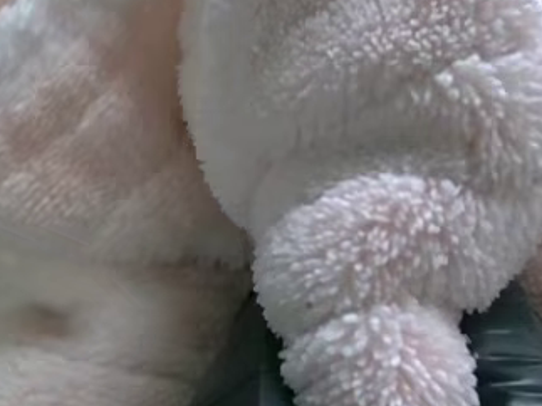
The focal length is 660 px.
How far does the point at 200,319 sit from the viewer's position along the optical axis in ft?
0.290

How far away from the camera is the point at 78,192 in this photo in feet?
0.278

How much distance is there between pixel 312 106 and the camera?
6.4 cm

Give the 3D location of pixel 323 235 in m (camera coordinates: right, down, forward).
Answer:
(0.005, 0.003, 0.060)

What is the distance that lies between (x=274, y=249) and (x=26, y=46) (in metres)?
0.043

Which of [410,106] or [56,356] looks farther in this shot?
[56,356]

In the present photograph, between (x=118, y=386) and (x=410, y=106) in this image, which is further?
(x=118, y=386)

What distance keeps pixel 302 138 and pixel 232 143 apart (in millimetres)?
10

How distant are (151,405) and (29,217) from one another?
2.9cm

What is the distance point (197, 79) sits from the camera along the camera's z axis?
0.246ft

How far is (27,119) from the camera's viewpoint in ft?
0.273

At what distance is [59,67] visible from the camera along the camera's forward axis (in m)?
0.084

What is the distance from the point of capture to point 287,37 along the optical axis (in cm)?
6.6

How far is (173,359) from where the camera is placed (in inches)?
3.38

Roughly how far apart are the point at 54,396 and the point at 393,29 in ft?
0.198

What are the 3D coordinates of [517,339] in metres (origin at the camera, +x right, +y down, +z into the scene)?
(0.024, 0.013, 0.062)

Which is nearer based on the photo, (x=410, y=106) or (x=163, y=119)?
(x=410, y=106)

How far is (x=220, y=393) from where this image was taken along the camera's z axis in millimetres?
65

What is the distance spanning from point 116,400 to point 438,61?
5.6 centimetres

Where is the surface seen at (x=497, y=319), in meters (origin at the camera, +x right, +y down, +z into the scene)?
(0.022, 0.012, 0.064)

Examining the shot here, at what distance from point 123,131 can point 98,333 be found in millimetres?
27
